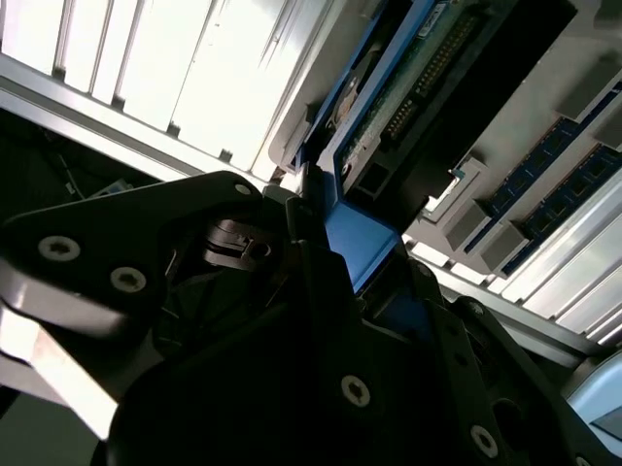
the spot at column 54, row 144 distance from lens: 112.9 cm
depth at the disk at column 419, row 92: 11.2 cm
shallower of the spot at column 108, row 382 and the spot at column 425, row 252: the spot at column 108, row 382
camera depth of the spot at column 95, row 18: 23.4 cm
